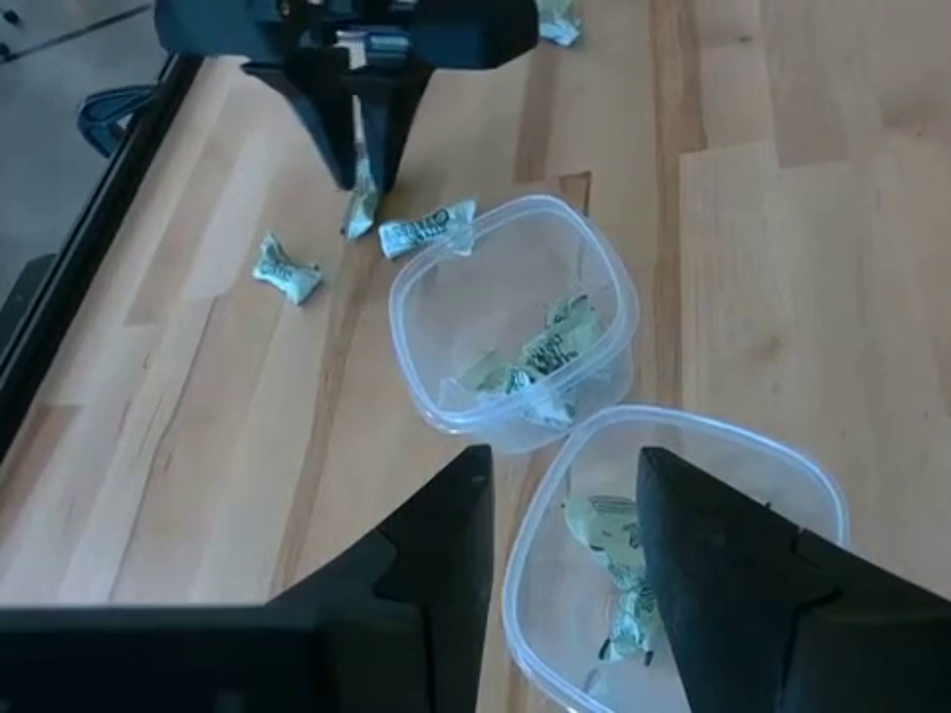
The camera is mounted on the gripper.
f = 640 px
Looking down the gripper's axis, the fingertips are behind the stray wrapper near column 276, row 270 by 26.0 centimetres.
In this image, the stray wrapper near column 276, row 270 sits on the gripper's left.
